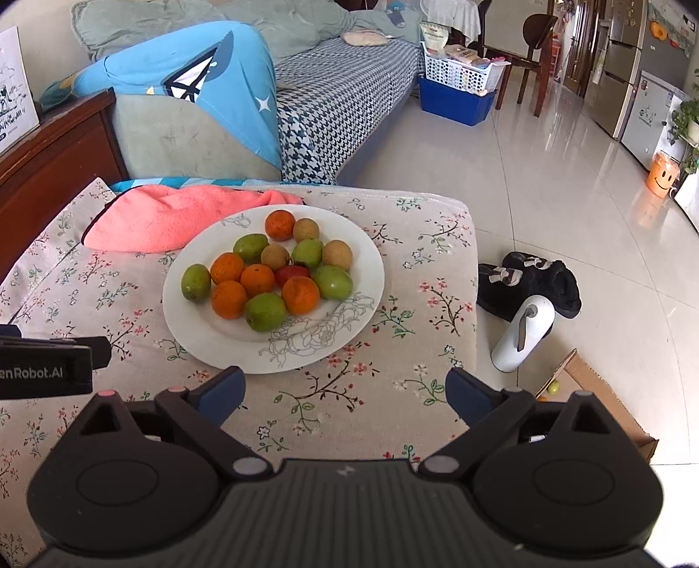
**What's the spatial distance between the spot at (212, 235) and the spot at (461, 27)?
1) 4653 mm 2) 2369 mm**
2

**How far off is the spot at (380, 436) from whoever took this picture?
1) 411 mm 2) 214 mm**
2

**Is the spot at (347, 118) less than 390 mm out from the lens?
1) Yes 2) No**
2

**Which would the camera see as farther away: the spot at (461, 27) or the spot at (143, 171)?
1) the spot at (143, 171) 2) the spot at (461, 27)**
2

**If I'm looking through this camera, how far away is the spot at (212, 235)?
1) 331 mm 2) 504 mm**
1

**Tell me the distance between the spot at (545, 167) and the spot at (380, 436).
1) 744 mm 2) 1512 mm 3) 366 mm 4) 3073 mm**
2

